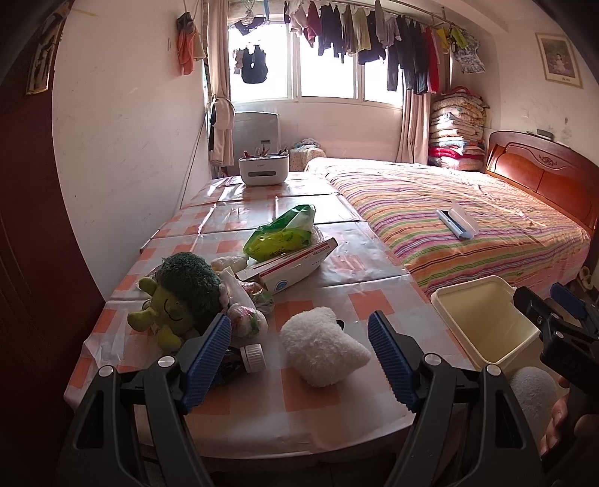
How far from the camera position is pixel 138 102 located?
0.572 m

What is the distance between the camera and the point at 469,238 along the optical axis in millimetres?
479

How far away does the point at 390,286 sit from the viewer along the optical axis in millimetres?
354

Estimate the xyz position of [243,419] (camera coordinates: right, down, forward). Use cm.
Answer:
(-5.5, 16.2, 17.9)

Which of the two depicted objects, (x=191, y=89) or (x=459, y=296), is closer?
(x=459, y=296)

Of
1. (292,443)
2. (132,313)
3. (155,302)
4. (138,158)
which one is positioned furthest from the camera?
(138,158)

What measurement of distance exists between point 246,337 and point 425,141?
301.9cm

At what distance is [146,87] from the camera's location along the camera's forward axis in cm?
59.4

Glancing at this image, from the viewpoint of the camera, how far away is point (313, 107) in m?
2.346

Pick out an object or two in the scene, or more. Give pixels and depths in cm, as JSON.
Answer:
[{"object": "table", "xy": [337, 404], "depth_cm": 19.4}]

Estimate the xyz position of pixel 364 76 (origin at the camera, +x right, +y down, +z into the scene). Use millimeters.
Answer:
(807, -2207, 2134)

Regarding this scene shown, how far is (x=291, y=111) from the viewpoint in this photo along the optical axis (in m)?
2.357

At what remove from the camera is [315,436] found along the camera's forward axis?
0.541 feet

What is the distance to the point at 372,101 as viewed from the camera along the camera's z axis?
2328mm

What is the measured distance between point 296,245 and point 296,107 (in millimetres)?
2621

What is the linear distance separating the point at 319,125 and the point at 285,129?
0.405 metres

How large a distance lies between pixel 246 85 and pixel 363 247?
9.009 ft
